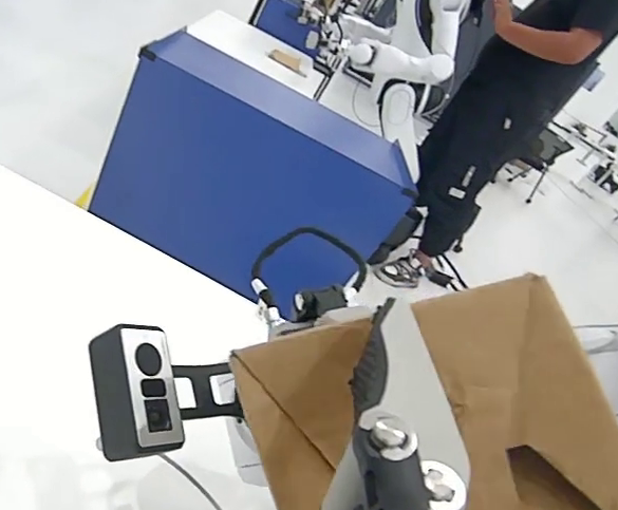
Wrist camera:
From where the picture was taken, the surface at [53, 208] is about 63.6 cm away.
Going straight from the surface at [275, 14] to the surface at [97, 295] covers 260.9 cm.
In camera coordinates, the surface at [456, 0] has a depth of 213.6 cm.
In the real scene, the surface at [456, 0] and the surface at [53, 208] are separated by 195.3 cm, point to point.
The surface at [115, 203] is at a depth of 109.9 cm.
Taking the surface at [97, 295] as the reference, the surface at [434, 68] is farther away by 160.4 cm.
